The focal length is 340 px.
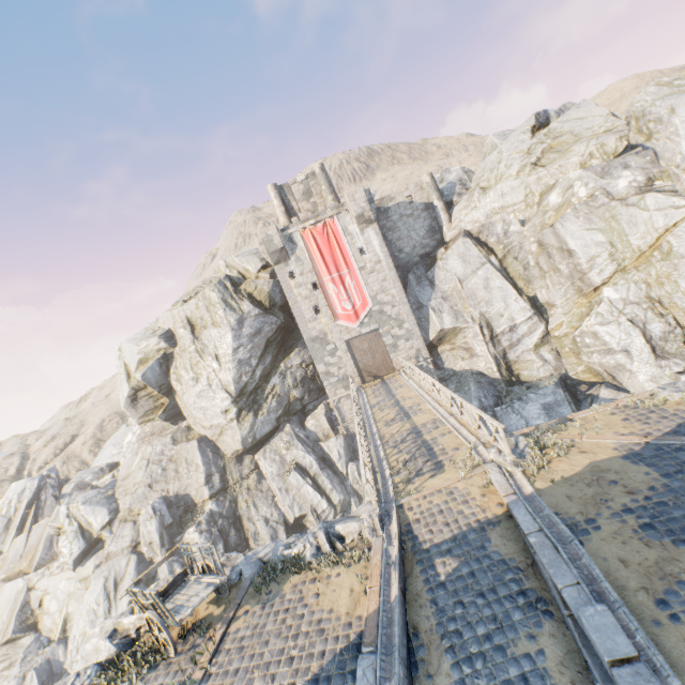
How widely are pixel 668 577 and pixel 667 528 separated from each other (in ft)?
3.83

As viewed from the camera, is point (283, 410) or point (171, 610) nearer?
point (171, 610)

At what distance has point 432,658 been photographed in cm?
654

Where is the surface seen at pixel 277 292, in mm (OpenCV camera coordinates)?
(-5613, -4314, 29688)

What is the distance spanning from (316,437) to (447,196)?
24243mm

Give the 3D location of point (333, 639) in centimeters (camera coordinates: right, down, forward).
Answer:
(-19, 606, 699)

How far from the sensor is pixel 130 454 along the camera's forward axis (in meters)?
31.9

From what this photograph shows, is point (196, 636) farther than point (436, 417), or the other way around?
point (436, 417)

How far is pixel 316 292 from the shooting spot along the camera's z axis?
28.0 metres

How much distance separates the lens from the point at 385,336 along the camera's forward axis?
28203 mm

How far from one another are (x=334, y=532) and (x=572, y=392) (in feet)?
65.4

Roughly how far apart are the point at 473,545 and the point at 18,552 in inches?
1487

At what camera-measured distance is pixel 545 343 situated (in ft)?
79.9

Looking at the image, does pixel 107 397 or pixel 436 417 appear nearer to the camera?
pixel 436 417

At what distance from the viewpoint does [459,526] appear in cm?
898

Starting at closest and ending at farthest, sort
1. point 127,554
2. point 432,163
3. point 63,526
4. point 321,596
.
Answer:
1. point 321,596
2. point 127,554
3. point 63,526
4. point 432,163

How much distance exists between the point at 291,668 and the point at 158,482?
26612 mm

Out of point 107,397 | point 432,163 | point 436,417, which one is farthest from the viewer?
point 432,163

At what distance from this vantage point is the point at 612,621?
4.86 m

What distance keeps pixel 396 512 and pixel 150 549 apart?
23555mm

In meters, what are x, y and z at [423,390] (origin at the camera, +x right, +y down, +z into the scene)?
(4.84, 2.85, 20.50)

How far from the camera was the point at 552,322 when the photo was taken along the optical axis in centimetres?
2406

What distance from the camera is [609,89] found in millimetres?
62406
